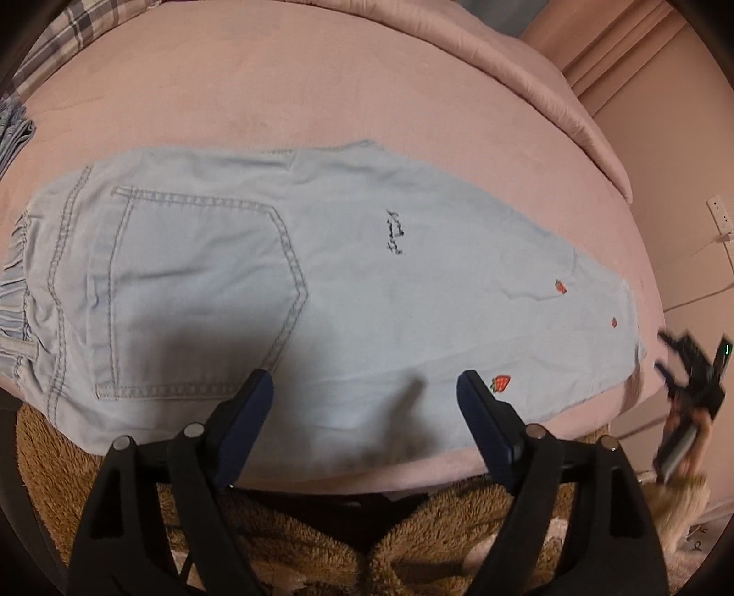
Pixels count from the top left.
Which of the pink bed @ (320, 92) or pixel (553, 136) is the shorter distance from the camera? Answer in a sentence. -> The pink bed @ (320, 92) is closer to the camera.
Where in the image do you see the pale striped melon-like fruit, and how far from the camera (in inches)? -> I'd need a view that shows the pale striped melon-like fruit, and this one doesn't.
